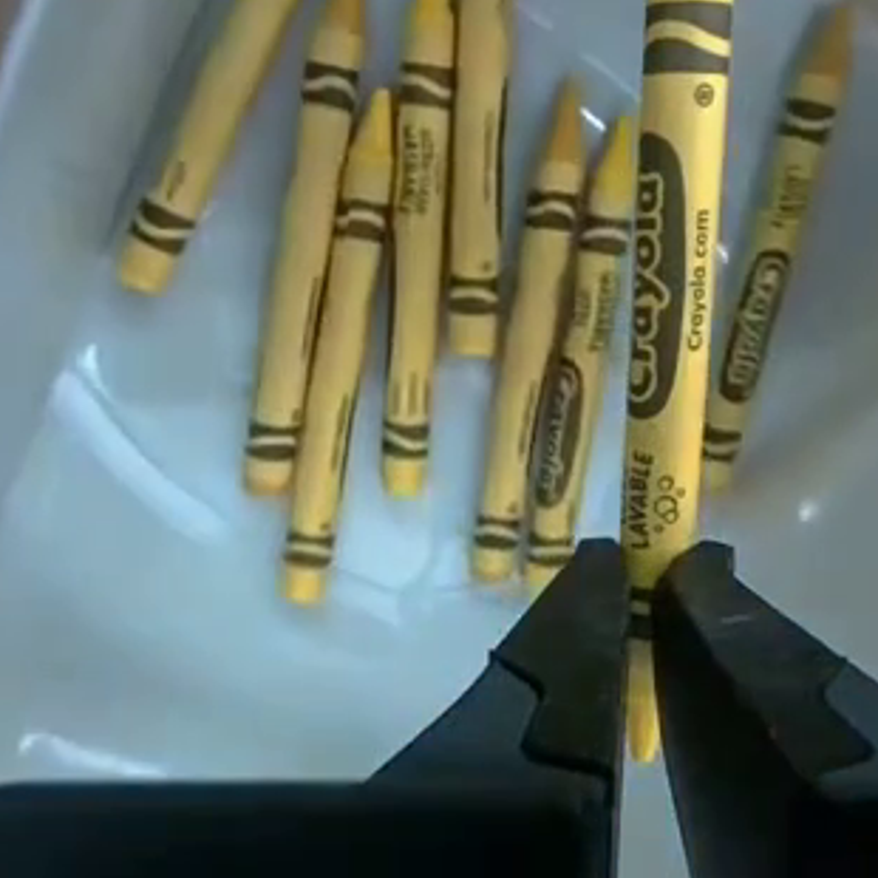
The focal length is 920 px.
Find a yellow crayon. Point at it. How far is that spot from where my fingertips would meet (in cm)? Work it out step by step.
Where the fingertips would meet: at (658, 597), depth ≈ 10.9 cm
Yellow crayon: at (363, 213), depth ≈ 15.4 cm
Ahead = object depth - fingertip depth = 15.4 - 10.9 = 4.5 cm
Right of the fingertips ≈ -4.5 cm
Down from the fingertips ≈ -5.6 cm
Distance = √(ahead² + right² + down²) = √(4.5² + (-4.5)² + (-5.6)²) = 8.5 cm
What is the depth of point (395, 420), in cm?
16.7
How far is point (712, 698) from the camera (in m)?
0.079
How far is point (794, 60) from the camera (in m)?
0.162
